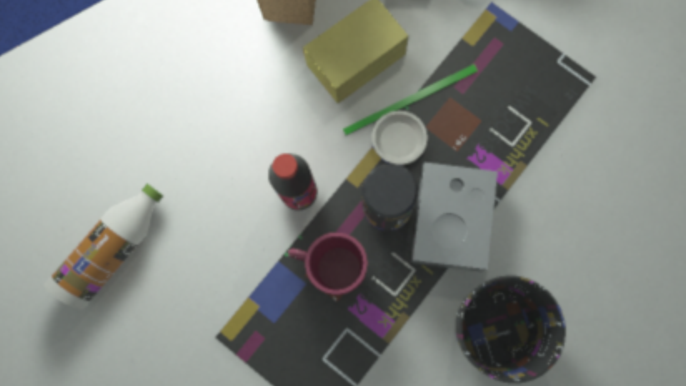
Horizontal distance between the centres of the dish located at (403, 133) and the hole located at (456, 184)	4 inches
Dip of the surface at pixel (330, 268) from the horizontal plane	0°
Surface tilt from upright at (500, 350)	90°
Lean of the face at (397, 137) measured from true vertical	90°
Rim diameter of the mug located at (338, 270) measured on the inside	3 inches
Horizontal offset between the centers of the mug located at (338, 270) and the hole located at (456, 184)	8 inches
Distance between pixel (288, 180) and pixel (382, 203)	5 inches
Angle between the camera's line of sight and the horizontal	77°
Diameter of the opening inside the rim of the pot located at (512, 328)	5 inches
